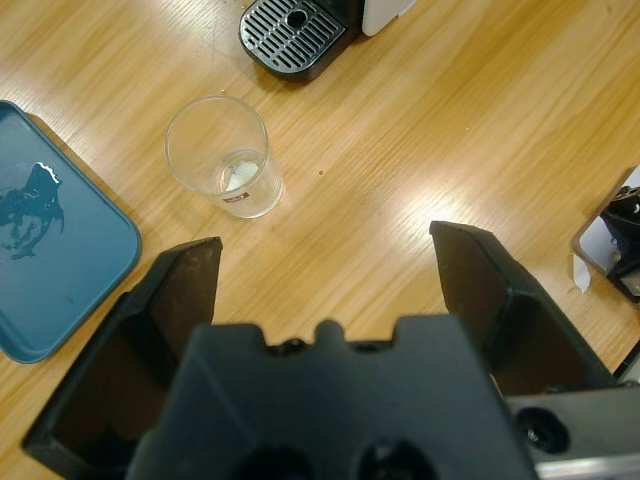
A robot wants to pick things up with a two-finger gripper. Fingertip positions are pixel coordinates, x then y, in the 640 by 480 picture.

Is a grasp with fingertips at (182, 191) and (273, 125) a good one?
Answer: Yes

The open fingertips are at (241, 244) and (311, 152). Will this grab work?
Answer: No

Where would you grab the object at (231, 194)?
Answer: [[181, 193], [272, 120]]

